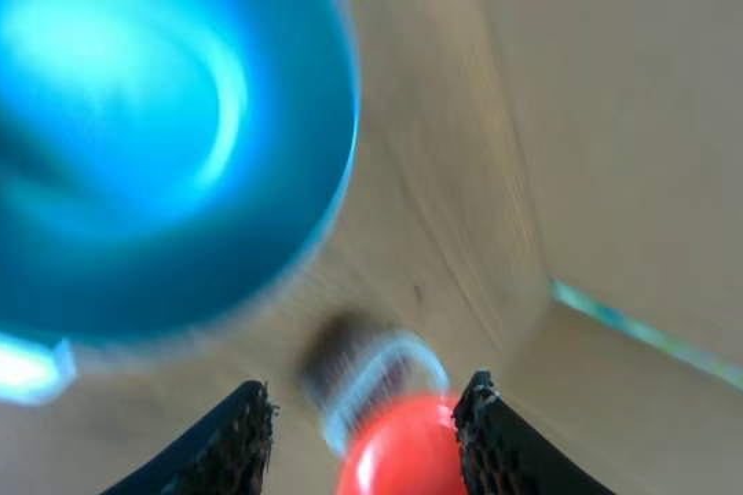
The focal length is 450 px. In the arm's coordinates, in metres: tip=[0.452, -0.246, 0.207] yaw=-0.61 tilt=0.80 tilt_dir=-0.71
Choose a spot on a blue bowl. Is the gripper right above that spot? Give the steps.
Blue bowl: pixel (145, 125)
Going straight down, the gripper lands at: (93, 184)
Error right in the image ~ 0.027 m
Error up in the image ~ 0.023 m
Image right, in the arm's axes = (cos(yaw), sin(yaw)) = (cos(-0.61), sin(-0.61)) = (0.820, -0.573)
Image up, in the arm's axes = (-sin(yaw), cos(yaw)) = (0.573, 0.820)
Move = error right * image right + error up * image up = 0.027 * (0.820, -0.573) + 0.023 * (0.573, 0.820) = (0.035, 0.003) m
Goal = tip + move = (0.452, -0.246) + (0.035, 0.003) = (0.487, -0.243) m
Distance to move = sqrt(0.035**2 + 0.003**2) = 0.035 m
Lined up (within 0.02 m)? 0.035 >= 0.02, so no
